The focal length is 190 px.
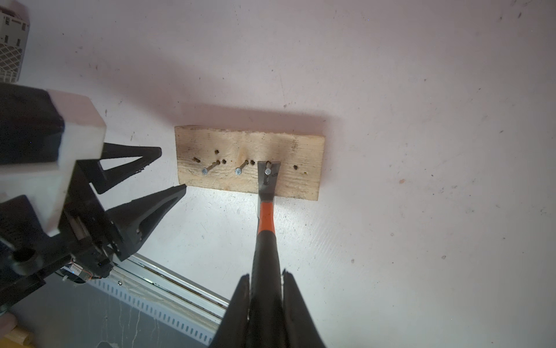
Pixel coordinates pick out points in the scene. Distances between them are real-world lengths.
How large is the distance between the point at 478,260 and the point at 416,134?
196mm

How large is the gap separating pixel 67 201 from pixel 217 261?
0.253 meters

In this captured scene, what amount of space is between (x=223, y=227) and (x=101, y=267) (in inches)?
7.11

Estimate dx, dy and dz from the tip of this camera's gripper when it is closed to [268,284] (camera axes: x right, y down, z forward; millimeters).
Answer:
(-1, -6, -12)

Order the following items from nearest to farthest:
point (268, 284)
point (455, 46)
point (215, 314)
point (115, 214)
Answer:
point (268, 284), point (115, 214), point (455, 46), point (215, 314)

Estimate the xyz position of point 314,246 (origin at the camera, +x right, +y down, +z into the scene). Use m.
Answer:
(0.075, 0.111, 0.318)

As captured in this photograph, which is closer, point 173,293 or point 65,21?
point 65,21

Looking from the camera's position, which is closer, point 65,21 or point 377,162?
point 377,162

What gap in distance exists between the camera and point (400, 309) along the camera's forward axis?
1.044 ft

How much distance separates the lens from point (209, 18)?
0.260 m

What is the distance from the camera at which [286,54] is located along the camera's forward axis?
255 mm

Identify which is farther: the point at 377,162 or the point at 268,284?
the point at 377,162

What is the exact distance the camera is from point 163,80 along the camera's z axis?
0.961ft

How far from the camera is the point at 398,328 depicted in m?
0.328

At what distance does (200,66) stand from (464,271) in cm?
47.4

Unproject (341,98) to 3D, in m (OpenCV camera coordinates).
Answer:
(0.096, -0.092, 0.256)

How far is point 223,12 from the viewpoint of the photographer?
0.255m

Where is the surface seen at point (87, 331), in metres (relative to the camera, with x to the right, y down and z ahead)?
(-0.446, 0.364, 0.479)

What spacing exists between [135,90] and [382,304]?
513mm

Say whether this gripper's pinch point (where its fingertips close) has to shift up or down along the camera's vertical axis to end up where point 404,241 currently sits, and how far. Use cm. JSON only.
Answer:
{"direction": "down", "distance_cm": 4.3}

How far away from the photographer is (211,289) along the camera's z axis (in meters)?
0.381

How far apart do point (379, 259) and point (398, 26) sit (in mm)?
296

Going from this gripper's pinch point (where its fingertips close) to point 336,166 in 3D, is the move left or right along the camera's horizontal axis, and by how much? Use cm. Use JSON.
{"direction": "right", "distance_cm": 9.7}

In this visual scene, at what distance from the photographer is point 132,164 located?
229 millimetres

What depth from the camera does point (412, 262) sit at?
11.60 inches

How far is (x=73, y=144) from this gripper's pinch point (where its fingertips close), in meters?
0.140

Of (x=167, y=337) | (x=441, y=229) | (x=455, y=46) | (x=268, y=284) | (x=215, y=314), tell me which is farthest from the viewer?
(x=167, y=337)
